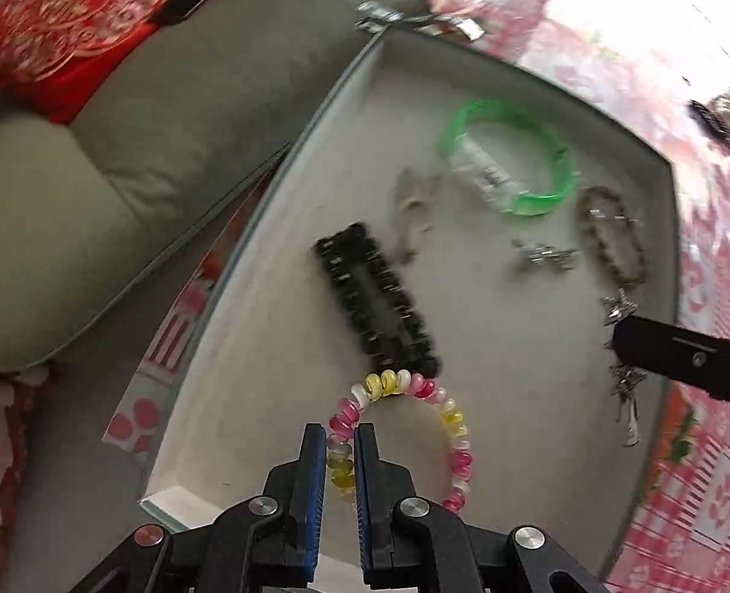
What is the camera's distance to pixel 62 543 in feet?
1.678

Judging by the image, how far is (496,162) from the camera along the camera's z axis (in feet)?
0.630

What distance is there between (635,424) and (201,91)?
0.448 meters

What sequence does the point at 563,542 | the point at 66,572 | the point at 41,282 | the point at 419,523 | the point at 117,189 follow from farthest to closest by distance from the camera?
the point at 66,572 → the point at 117,189 → the point at 41,282 → the point at 563,542 → the point at 419,523

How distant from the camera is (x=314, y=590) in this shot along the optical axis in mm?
107

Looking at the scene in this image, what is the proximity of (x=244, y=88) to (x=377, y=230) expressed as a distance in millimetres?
283

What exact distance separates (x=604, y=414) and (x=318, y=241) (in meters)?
0.171

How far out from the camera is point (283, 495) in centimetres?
8.0

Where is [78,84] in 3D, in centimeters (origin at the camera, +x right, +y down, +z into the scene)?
(-38.2, -31.3, 33.4)

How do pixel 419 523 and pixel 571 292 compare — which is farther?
pixel 571 292

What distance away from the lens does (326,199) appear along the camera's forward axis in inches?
7.11

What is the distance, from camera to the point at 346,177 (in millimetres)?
185

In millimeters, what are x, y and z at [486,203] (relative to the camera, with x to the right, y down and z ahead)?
(64, -49, 184)

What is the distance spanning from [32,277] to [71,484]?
644 mm

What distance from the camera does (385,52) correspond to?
0.198m

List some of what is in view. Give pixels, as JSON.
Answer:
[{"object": "bead bracelet", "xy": [400, 386]}]

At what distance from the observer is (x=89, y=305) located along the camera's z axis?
294 millimetres

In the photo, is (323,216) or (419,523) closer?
(419,523)
